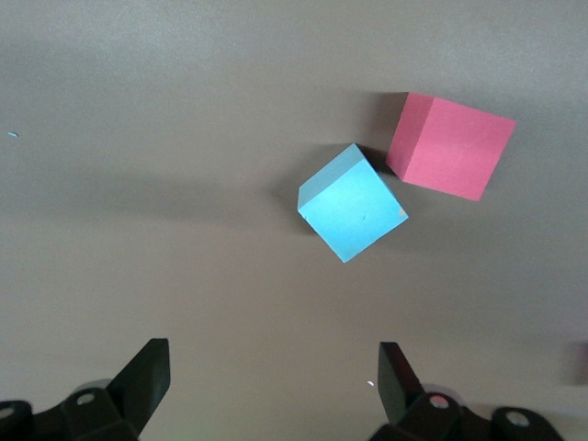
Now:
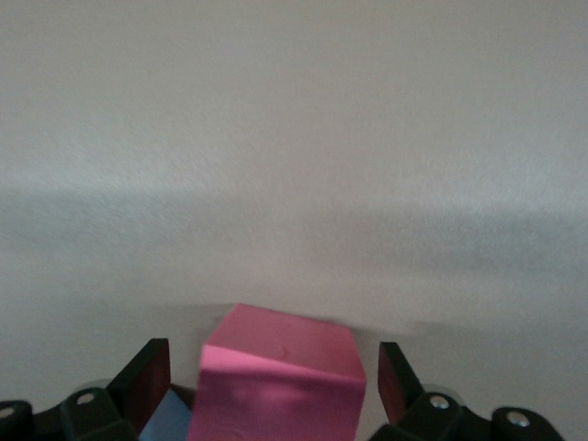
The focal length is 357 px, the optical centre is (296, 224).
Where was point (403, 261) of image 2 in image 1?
[523, 67]
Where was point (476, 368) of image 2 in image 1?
[547, 141]
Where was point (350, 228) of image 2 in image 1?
[494, 41]
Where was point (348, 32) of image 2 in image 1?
out of view
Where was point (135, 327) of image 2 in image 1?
[338, 105]
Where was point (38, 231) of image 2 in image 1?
[275, 31]
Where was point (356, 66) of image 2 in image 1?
out of view
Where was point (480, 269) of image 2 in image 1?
[571, 76]
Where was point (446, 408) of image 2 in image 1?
on the gripper
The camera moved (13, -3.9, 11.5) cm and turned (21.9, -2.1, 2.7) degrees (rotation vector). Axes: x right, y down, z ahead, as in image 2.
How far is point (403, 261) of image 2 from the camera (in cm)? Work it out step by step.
Match in image 1: (523, 67)
Lens distortion: small
Without the rotation = (523, 67) rotated by (-21.9, 2.1, -2.7) degrees = (516, 201)
Parallax in x = 516 − 403 = 113 px
Pixels from centre = 516 − 296 = 220 px
Depth = (focal length × move right − pixels from centre × move ahead) / parallax = (357 × 13 − 220 × 11.5) / 113 = (4641 − 2530) / 113 = 2111 / 113 = 18.7 cm
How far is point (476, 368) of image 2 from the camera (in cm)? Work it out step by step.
Match in image 1: (547, 141)
Lens distortion: small
Without the rotation = (547, 141) rotated by (-21.9, 2.1, -2.7) degrees = (561, 267)
Parallax in y = 267 − 368 = -101 px
Pixels from centre = 267 − 224 = 43 px
Depth = (focal length × move down − pixels from centre × move ahead) / parallax = (357 × (-3.9) − 43 × 11.5) / (-101) = (-1392.3 − 494.5) / (-101) = -1886.8 / (-101) = 18.7 cm
